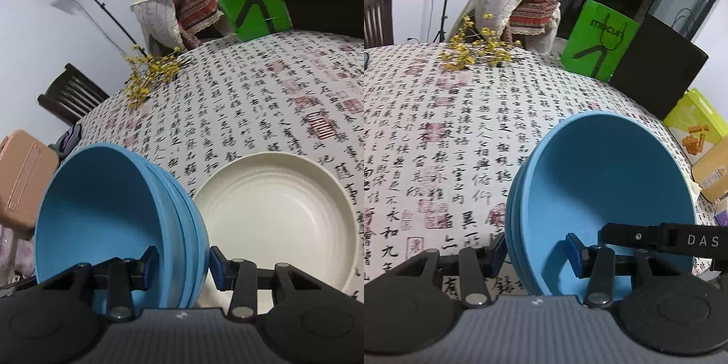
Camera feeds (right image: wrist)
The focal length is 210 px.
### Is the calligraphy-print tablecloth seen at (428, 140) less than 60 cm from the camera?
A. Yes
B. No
A

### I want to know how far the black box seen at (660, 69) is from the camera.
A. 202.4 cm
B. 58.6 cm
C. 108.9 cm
B

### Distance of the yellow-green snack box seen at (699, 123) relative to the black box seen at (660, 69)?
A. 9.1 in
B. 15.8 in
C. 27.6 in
A

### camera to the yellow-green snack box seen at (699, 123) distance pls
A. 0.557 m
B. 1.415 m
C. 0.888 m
A

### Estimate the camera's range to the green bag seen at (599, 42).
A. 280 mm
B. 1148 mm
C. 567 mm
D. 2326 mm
C

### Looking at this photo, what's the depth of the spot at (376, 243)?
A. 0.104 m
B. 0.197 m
B

